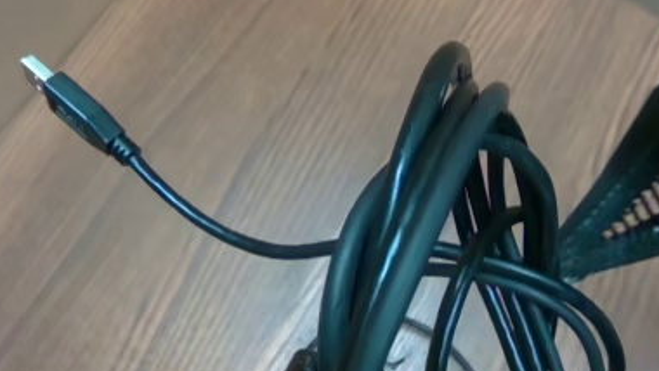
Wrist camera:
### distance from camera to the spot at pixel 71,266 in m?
0.529

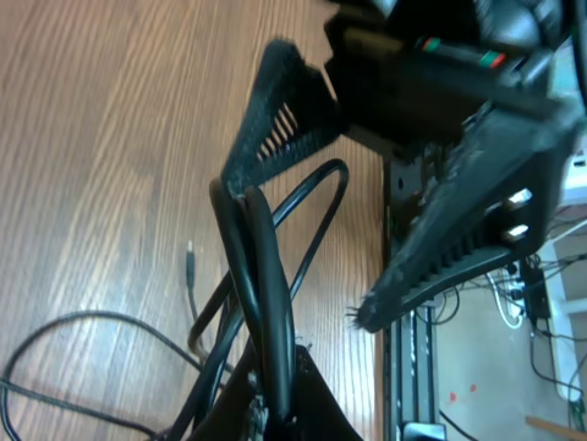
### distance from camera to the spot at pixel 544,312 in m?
1.603

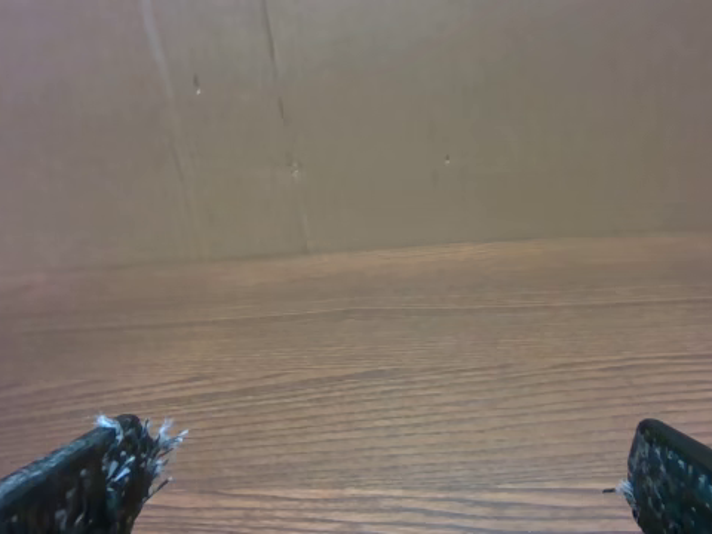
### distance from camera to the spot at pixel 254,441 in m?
0.359

